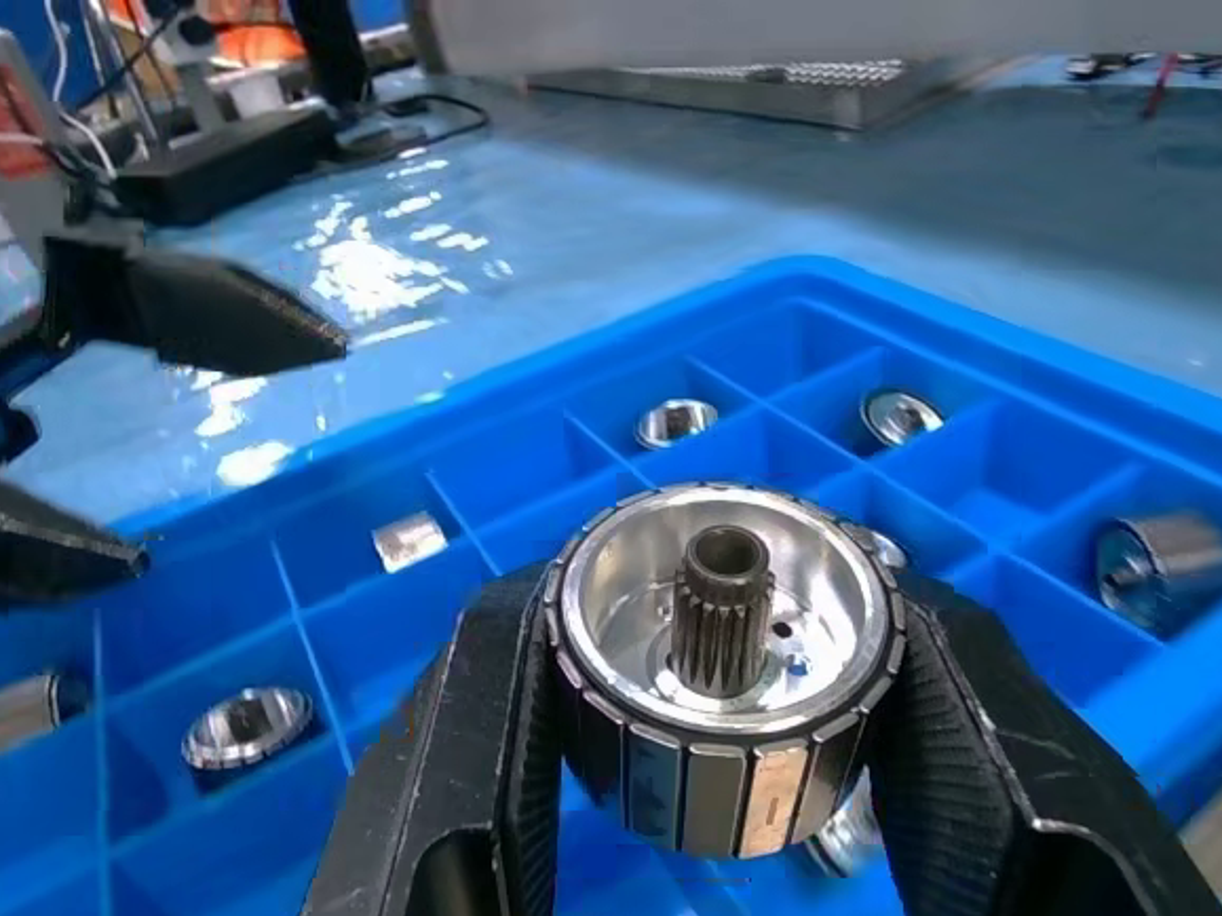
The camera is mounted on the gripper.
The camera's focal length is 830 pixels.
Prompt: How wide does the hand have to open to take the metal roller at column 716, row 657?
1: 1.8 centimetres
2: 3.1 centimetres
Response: 2

